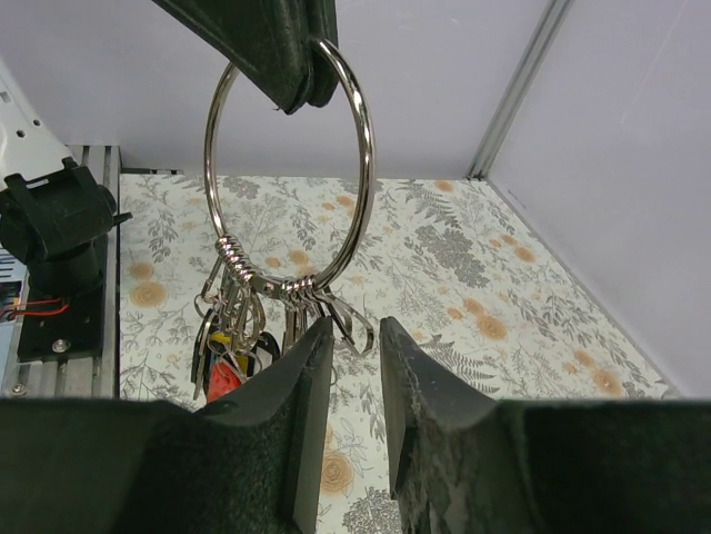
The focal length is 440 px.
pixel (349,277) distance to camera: 0.62 metres.
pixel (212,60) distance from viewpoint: 0.66 metres.
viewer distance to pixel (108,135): 0.68 metres.
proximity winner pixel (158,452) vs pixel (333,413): Pixel (158,452).
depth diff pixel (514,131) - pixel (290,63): 0.79 metres.
